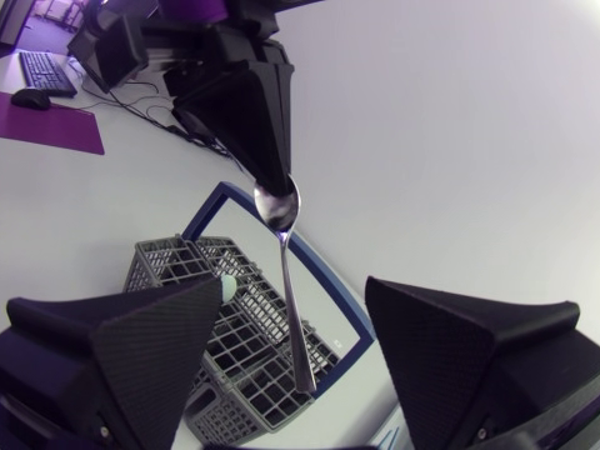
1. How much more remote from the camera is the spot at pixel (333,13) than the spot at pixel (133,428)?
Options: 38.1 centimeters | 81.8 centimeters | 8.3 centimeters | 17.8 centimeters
81.8 centimeters
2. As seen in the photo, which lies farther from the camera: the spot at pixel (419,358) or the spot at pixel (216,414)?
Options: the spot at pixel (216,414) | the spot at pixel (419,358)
the spot at pixel (216,414)
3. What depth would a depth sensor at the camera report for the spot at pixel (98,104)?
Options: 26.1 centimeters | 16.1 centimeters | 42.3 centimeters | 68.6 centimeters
68.6 centimeters
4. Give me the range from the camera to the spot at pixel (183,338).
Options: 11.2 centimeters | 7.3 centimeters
7.3 centimeters
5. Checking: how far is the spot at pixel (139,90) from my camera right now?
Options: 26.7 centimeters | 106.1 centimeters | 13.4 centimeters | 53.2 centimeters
106.1 centimeters
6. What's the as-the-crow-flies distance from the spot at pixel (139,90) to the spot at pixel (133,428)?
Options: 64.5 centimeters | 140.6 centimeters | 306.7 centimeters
140.6 centimeters
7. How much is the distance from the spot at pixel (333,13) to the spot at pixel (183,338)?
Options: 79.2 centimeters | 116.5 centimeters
116.5 centimeters
